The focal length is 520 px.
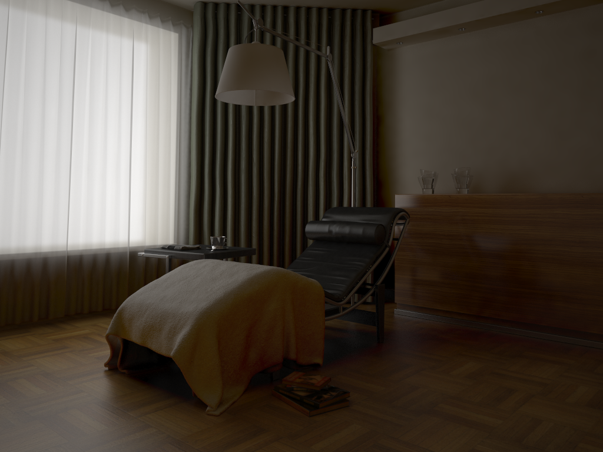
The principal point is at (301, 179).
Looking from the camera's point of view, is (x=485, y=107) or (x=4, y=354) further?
(x=485, y=107)

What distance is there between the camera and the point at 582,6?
3.51 m

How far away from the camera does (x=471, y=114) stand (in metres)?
4.02

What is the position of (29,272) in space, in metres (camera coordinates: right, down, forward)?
(-1.76, 0.61, 3.38)

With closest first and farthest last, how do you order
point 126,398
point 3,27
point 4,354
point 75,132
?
point 126,398 → point 4,354 → point 3,27 → point 75,132

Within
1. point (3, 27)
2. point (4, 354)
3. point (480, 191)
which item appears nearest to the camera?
point (4, 354)

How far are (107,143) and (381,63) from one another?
2.39 m

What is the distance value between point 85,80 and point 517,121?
3107 mm

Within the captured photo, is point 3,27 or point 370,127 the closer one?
point 3,27

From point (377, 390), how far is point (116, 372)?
48.5 inches

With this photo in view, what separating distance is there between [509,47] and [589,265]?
5.52 ft

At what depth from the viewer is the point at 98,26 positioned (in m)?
3.76

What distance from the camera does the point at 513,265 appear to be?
3329mm

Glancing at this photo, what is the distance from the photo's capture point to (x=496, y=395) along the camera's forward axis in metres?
2.25

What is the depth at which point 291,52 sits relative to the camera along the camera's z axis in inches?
171

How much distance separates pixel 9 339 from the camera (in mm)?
3056

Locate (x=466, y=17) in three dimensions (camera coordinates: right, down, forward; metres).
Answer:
(1.21, -1.19, 3.83)

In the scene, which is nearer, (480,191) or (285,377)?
(285,377)

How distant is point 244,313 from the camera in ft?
7.46

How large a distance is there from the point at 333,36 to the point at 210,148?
1.41m

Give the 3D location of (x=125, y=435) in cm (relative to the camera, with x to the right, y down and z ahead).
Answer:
(-61, 90, 182)

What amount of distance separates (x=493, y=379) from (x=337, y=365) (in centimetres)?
75

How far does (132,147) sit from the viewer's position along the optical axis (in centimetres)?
397
